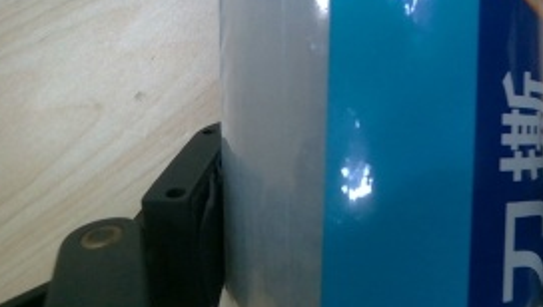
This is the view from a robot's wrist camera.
### Along the viewing direction, how far away is point (x=28, y=40)?
15.3 centimetres

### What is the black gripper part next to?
It is next to the pale grey side of the object with the blue stripes.

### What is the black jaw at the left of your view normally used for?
gripping objects

### What is the depth value of the can located at (x=386, y=82)?
6.1 centimetres

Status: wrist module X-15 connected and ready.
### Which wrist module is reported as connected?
The connected wrist module is X-15.

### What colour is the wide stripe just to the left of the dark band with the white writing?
bright blue

